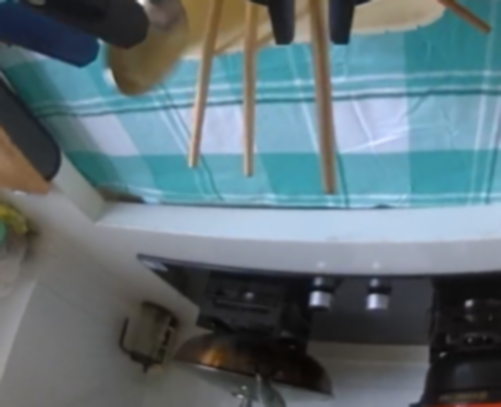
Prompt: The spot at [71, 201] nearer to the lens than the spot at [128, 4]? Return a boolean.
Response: false

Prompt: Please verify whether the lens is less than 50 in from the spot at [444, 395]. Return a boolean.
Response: true

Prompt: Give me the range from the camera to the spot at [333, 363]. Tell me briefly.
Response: 36.9 in, roughly.

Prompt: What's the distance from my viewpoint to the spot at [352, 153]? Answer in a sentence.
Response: It's 16.0 in away.

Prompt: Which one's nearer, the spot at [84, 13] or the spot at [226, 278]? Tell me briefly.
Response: The spot at [84, 13], it seems.

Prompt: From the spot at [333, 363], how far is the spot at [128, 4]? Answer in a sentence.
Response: My estimate is 38.5 in.

